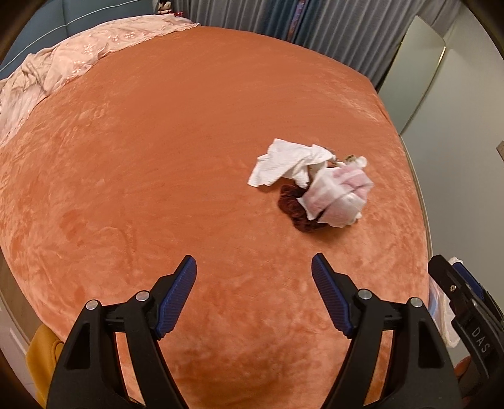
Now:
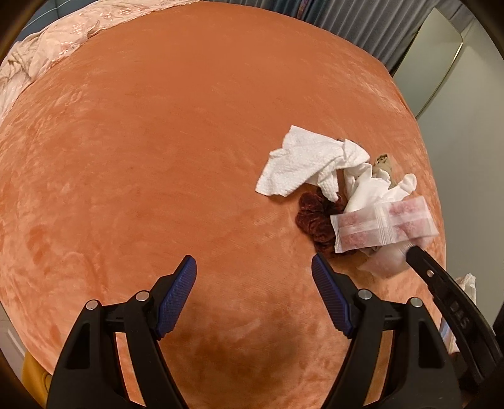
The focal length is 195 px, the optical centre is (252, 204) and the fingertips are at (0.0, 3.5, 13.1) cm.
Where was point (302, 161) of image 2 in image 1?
[280, 161]
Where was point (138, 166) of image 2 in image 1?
[160, 168]
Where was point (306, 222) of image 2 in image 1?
[284, 203]
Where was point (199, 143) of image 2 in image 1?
[205, 152]
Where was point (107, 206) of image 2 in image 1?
[138, 194]
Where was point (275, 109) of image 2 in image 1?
[262, 126]
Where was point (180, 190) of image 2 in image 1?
[193, 183]
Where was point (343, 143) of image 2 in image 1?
[311, 147]
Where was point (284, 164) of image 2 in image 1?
[268, 164]
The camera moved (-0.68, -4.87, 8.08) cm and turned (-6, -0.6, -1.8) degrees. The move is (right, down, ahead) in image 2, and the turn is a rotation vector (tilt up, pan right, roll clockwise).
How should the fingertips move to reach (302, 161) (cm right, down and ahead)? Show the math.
Same point in image 1: (280, 161)
Lens distortion: small
Without the rotation = (280, 161) rotated by (6, 0.6, 1.8) degrees = (285, 140)
Shift in y = 140 − 161 = -21 px
Pixels from centre = 140 − 204 = -64 px
Depth = (focal length × move down − pixels from centre × move ahead) ÷ shift = (195 × (-4.87) − (-64) × 8.08) ÷ (-21) = (-949.65 − (-517.12)) ÷ (-21) = -432.53 ÷ (-21) = 20.6 cm
Right of the camera ≈ 5.5 cm
Down from the camera ≈ -4.8 cm
From the fingertips = (right, down, depth) − fingertips = (5.5, -4.8, 20.6) − (0.0, 3.5, 13.1) = (5.5, -8.3, 7.5) cm
If I closed now, would that point be between the fingertips? no
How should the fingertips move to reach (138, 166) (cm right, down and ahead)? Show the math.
Same point in image 1: (160, 168)
Lens distortion: too large to triangulate
Estimated depth ≈ 20.0 cm
Right of the camera ≈ -13.6 cm
Down from the camera ≈ -4.5 cm
From the fingertips = (right, down, depth) − fingertips = (-13.6, -4.5, 20.0) − (0.0, 3.5, 13.1) = (-13.6, -8.0, 6.9) cm
If I closed now, would that point be between the fingertips? no
